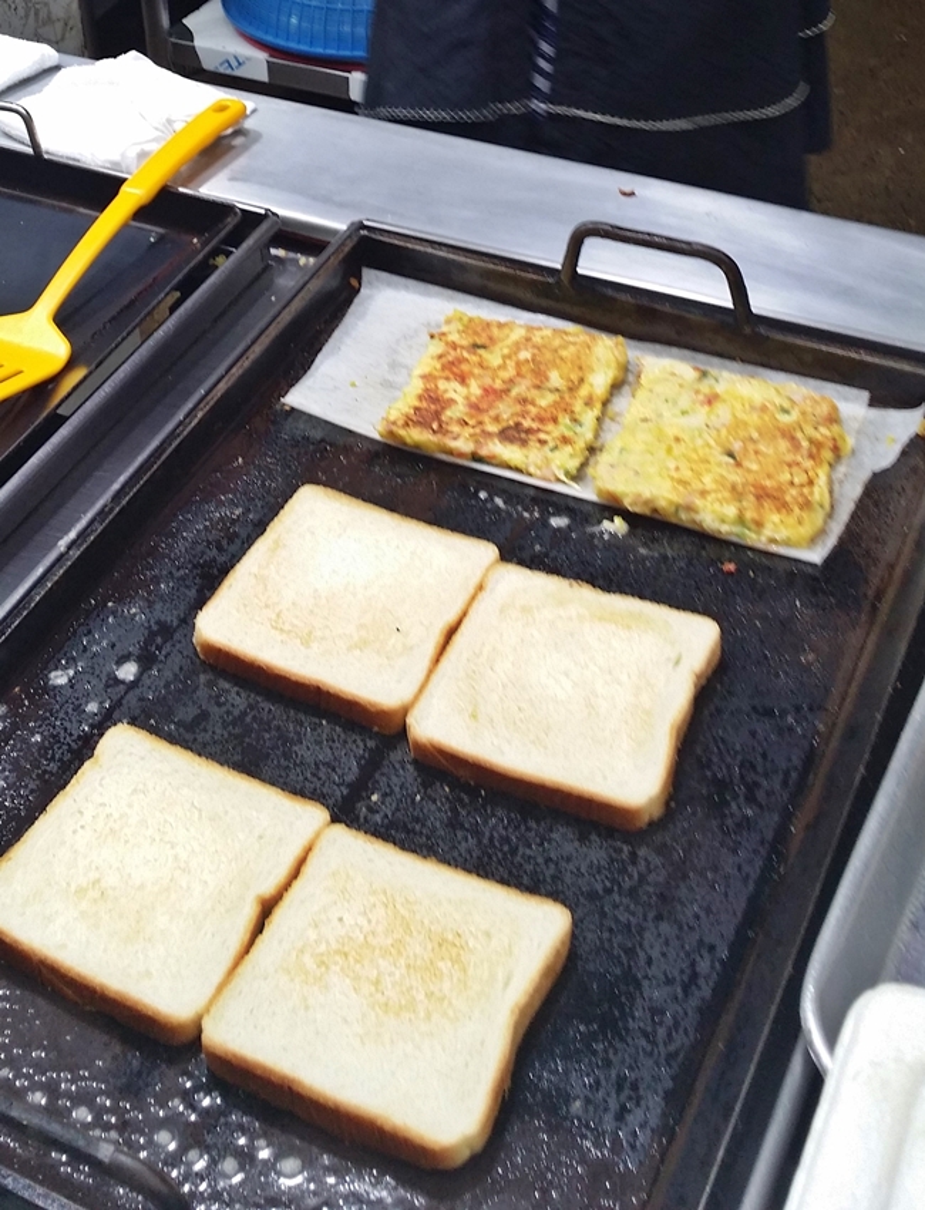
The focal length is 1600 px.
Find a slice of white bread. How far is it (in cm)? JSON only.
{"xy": [387, 998], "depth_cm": 63.9}
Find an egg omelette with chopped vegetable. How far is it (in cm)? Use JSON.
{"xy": [725, 454], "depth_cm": 81.0}
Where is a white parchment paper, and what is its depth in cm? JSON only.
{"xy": [421, 309], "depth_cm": 88.8}
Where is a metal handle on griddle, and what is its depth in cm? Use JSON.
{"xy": [661, 246], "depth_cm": 80.8}
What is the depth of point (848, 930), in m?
0.603
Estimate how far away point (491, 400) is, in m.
0.840
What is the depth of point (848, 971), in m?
0.597
